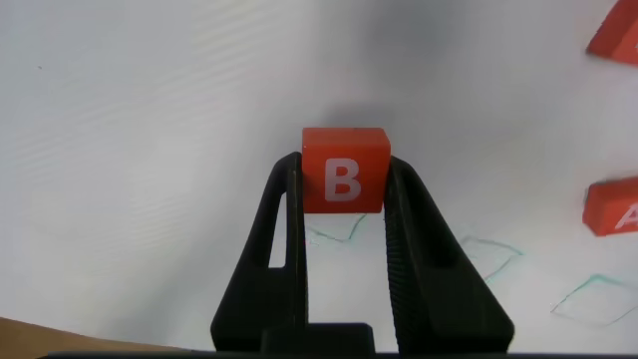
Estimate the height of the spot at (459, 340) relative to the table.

0.122 m

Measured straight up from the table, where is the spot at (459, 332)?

0.121 m

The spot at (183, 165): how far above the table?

0.000 m

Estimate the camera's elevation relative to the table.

0.158 m

